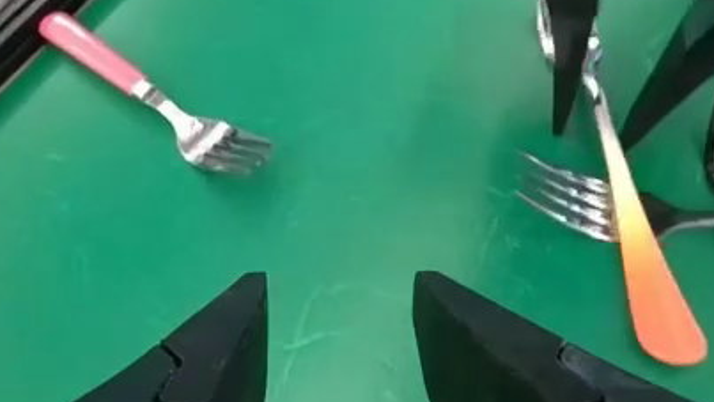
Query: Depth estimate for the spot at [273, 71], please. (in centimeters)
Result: 29.6
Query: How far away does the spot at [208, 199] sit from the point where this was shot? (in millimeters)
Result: 257
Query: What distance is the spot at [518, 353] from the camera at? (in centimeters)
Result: 7.5
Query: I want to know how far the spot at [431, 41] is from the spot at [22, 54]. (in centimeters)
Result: 23.1
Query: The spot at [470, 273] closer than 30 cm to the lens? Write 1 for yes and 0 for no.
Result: 1
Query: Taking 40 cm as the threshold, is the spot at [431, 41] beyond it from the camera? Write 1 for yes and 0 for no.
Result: 0
